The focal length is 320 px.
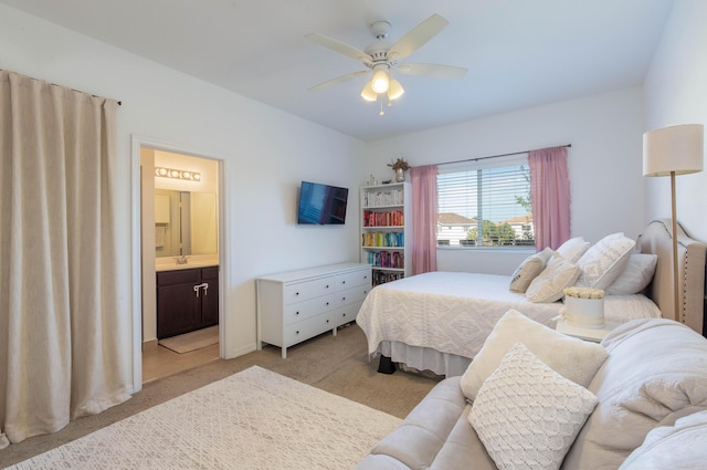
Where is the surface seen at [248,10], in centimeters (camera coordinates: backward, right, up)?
(-208, -68, 145)

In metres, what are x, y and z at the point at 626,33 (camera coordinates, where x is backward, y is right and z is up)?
(-2.37, 2.02, 1.49)

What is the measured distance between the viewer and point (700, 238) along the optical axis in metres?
1.72

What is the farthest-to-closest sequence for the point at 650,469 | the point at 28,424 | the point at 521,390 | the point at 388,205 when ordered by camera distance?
1. the point at 388,205
2. the point at 28,424
3. the point at 521,390
4. the point at 650,469

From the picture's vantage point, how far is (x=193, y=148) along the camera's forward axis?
2979 millimetres

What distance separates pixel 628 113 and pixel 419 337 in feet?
10.5

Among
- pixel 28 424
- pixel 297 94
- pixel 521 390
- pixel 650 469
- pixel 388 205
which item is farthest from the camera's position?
pixel 388 205

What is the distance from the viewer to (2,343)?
196 cm

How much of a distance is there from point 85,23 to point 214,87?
1.06 metres

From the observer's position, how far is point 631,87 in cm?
330

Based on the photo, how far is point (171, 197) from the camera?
4.49 metres

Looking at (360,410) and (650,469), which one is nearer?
(650,469)

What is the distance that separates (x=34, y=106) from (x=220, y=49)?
4.17 ft

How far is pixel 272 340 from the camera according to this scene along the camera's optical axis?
3.41 m

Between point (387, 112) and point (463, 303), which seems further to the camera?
point (387, 112)

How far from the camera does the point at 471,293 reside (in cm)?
263

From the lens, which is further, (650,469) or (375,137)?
(375,137)

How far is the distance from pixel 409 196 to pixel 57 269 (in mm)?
3890

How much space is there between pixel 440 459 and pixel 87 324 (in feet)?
8.16

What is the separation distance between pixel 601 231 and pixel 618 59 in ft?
5.65

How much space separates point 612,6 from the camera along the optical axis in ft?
6.78

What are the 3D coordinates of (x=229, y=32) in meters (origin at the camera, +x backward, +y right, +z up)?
(-2.31, -0.90, 1.46)

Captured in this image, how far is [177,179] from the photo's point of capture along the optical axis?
453 centimetres
